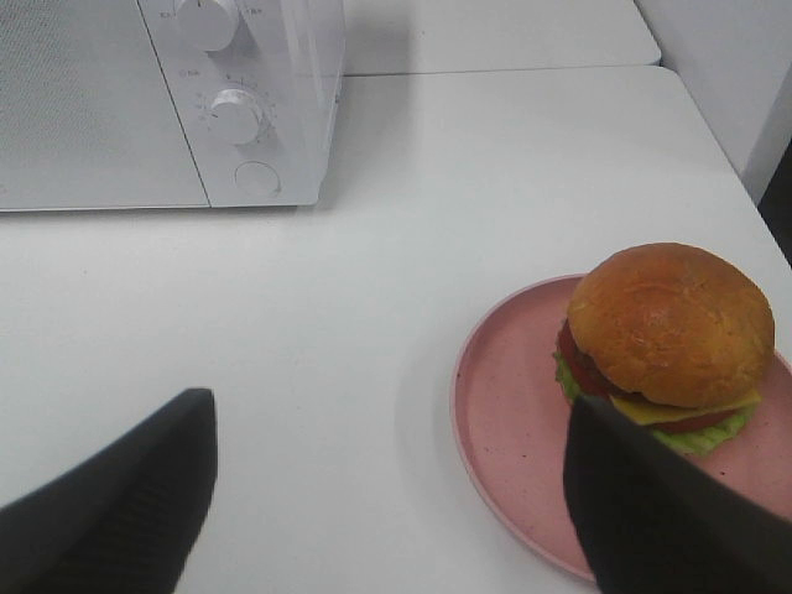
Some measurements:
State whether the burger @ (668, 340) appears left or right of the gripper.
right
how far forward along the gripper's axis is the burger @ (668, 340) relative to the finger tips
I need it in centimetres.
around 18.0 cm
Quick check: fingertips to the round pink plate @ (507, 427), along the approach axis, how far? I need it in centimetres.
around 21.7 cm
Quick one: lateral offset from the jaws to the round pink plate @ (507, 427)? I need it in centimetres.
7.2 cm to the right
